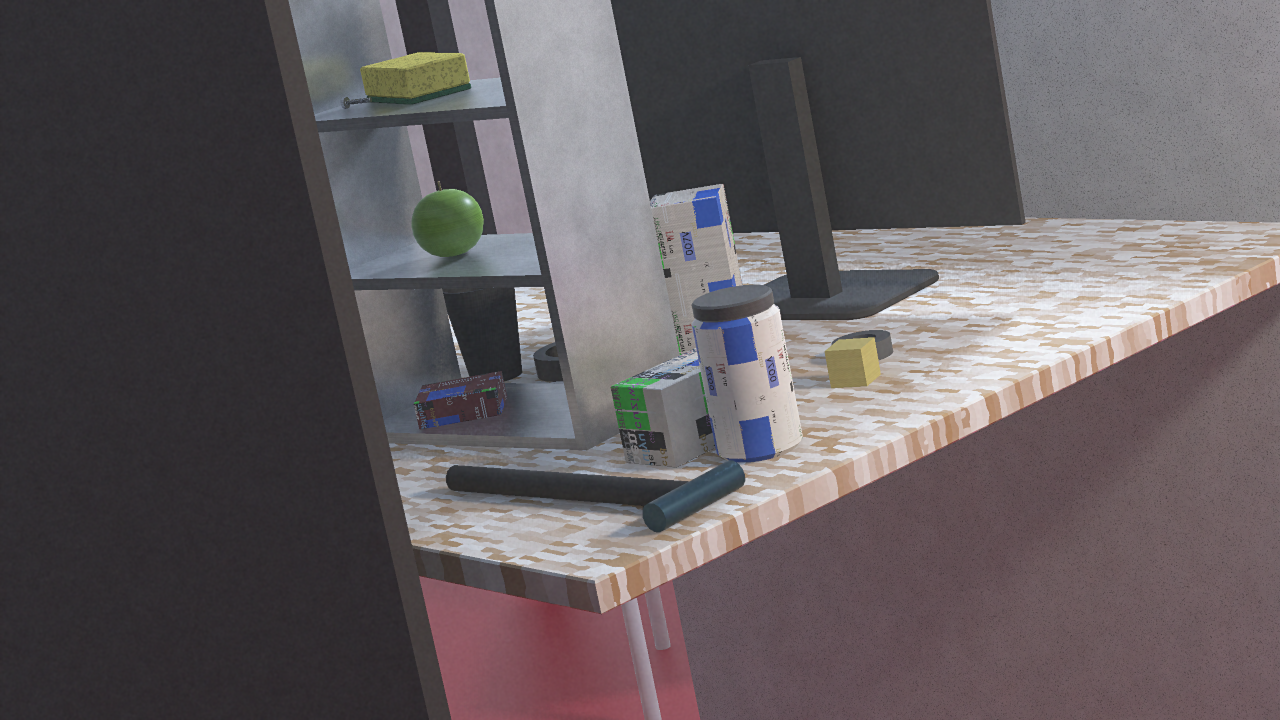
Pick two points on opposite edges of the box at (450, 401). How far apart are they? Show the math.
Physical size ≈ 9.4 cm
Opposite edges: (415, 408), (505, 392)
Size in the image = √((505 - 415)² + (408 - 392)²) = 91 px
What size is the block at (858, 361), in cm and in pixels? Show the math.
Physical size ≈ 5.0 cm
Opposite edges: (827, 367), (877, 358)
Size in the image = √((877 - 827)² + (367 - 358)²) = 51 px
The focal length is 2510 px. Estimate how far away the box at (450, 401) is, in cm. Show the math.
Distance from the camera = focal length × physical size / size in the image = 2510 × 9.4 / 91 = 259.3 cm
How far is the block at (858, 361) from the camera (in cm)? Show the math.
Distance from the camera = focal length × physical size / size in the image = 2510 × 5.0 / 51 = 246.1 cm
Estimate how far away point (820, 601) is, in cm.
357.5
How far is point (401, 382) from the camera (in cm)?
268.0
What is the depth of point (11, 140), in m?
2.160
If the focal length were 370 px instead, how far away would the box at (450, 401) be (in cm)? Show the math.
Distance from the camera = focal length × physical size / size in the image = 370 × 9.4 / 91 = 38.2 cm
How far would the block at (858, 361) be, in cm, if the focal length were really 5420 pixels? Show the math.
Distance from the camera = focal length × physical size / size in the image = 5420 × 5.0 / 51 = 531.4 cm
